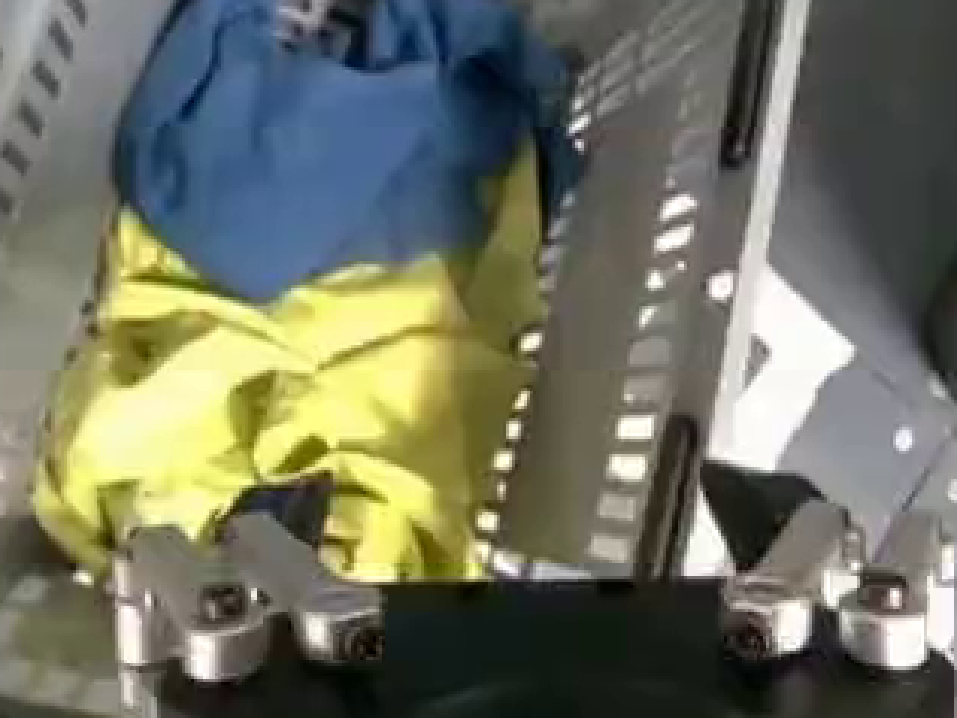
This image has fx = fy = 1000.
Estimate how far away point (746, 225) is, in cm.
37.1
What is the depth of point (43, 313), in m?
0.44
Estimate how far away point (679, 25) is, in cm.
48.4
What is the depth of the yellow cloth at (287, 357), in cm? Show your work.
Physical span: about 22.0 cm
Edges: (80, 348), (527, 368)
Span in pixels = sqrt((527 - 80)^2 + (368 - 348)^2) = 447 px
Depth = focal length * physical span / span in pixels = 1000 * 22.0 / 447 = 49.2 cm
